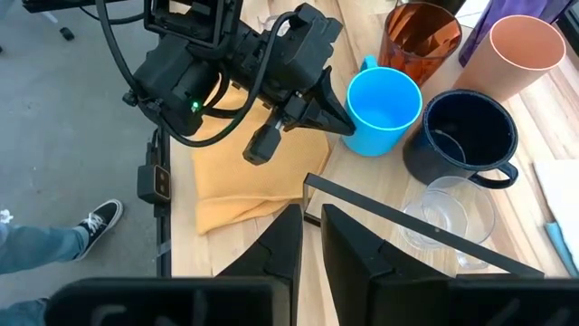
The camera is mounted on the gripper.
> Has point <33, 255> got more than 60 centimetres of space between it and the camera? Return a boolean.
true
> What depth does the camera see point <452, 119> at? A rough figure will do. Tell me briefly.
The distance between the lens and point <452, 119> is 38 centimetres.
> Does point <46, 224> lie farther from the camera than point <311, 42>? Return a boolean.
true
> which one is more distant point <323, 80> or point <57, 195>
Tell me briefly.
Of the pair point <323, 80> and point <57, 195>, the one farther out is point <57, 195>.
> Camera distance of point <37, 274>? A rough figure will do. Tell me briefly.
From the viewpoint of this photo, point <37, 274> is 124 centimetres away.
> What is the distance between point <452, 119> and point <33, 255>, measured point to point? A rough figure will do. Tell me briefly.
The actual distance between point <452, 119> and point <33, 255> is close to 122 centimetres.
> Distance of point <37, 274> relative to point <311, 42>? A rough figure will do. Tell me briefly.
Between point <311, 42> and point <37, 274>, the distance is 158 centimetres.
